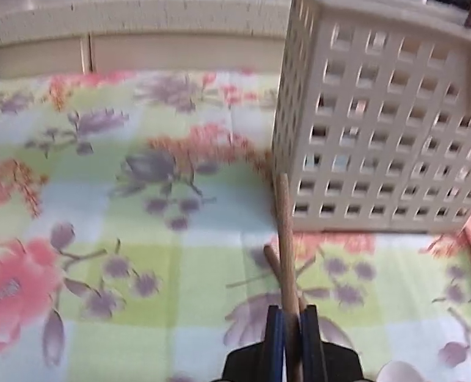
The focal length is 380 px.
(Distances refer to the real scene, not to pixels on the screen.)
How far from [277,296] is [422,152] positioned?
117 millimetres

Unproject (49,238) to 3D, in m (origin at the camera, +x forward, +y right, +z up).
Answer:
(0.226, -0.124, -0.028)

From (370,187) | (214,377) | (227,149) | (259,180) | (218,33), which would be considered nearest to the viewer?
(214,377)

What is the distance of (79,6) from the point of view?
357 millimetres

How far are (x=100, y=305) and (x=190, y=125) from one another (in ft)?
0.626

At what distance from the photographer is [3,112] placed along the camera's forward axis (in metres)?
0.357

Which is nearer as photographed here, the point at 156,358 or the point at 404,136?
the point at 156,358

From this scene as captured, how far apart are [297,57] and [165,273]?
14.1cm

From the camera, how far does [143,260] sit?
218mm

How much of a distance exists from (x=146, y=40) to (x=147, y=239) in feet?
0.888

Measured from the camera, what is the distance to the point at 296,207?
224 millimetres

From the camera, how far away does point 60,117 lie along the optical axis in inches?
13.54

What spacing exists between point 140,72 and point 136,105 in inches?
3.43

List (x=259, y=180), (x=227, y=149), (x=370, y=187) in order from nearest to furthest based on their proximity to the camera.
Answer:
(x=370, y=187)
(x=259, y=180)
(x=227, y=149)

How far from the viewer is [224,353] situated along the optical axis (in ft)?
0.572

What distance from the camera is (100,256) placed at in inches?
8.62

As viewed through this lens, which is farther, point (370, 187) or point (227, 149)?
point (227, 149)

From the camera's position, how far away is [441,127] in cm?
18.4

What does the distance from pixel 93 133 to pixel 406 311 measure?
0.950 feet

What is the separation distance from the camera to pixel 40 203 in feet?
0.824

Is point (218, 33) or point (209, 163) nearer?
point (209, 163)

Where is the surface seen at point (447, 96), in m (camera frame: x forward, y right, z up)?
(0.171, 0.108, 0.052)

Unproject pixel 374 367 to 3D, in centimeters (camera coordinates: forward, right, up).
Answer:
(16.9, 7.0, -9.1)
